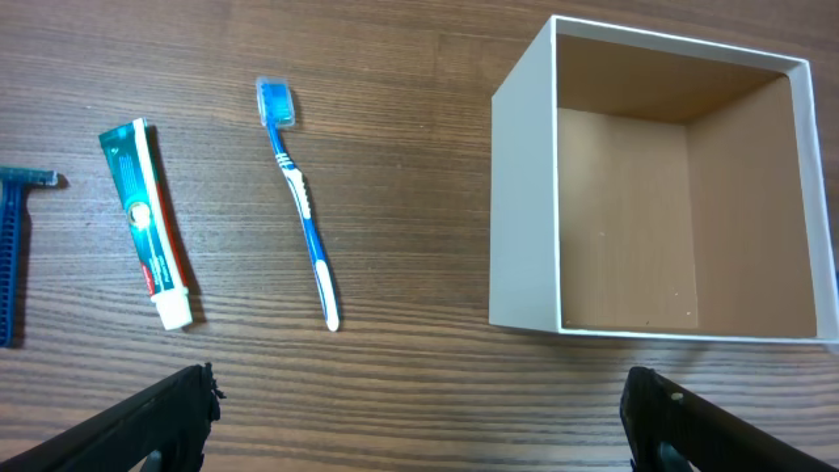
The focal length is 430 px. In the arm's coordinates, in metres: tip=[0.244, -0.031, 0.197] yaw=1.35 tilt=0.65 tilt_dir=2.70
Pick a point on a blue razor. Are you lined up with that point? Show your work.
Blue razor: at (39, 176)
Where the gripper would land, going straight down: (366, 337)
Gap right in the image ≈ -0.214 m
Gap up in the image ≈ 0.102 m
Image right, in the arm's axes = (cos(yaw), sin(yaw)) = (cos(1.35), sin(1.35)) = (0.219, 0.976)
Image up, in the arm's axes = (-sin(yaw), cos(yaw)) = (-0.976, 0.219)
Move = gap right × image right + gap up × image up = -0.214 × (0.219, 0.976) + 0.102 × (-0.976, 0.219) = (-0.146, -0.187) m
Goal = tip + move = (0.244, -0.031) + (-0.146, -0.187) = (0.098, -0.218) m
Distance to move = √((-0.146)² + (-0.187)²) = 0.237 m
Lined up (within 0.02 m)? 0.237 ≥ 0.02, so no
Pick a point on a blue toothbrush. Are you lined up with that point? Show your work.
Blue toothbrush: at (275, 102)
Where the gripper would land, going straight down: (366, 337)
Gap right in the image ≈ -0.071 m
Gap up in the image ≈ 0.165 m
Image right, in the arm's axes = (cos(yaw), sin(yaw)) = (cos(1.35), sin(1.35)) = (0.219, 0.976)
Image up, in the arm's axes = (-sin(yaw), cos(yaw)) = (-0.976, 0.219)
Move = gap right × image right + gap up × image up = -0.071 × (0.219, 0.976) + 0.165 × (-0.976, 0.219) = (-0.177, -0.033) m
Goal = tip + move = (0.244, -0.031) + (-0.177, -0.033) = (0.067, -0.064) m
Distance to move = √((-0.177)² + (-0.033)²) = 0.180 m
Lined up (within 0.02 m)? 0.180 ≥ 0.02, so no
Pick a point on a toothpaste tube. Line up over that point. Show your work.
Toothpaste tube: at (123, 142)
Where the gripper would land, going straight down: (366, 337)
Gap right in the image ≈ -0.167 m
Gap up in the image ≈ 0.129 m
Image right, in the arm's axes = (cos(yaw), sin(yaw)) = (cos(1.35), sin(1.35)) = (0.219, 0.976)
Image up, in the arm's axes = (-sin(yaw), cos(yaw)) = (-0.976, 0.219)
Move = gap right × image right + gap up × image up = -0.167 × (0.219, 0.976) + 0.129 × (-0.976, 0.219) = (-0.162, -0.135) m
Goal = tip + move = (0.244, -0.031) + (-0.162, -0.135) = (0.082, -0.166) m
Distance to move = √((-0.162)² + (-0.135)²) = 0.211 m
Already lined up (within 0.02 m)? 0.211 ≥ 0.02, so no
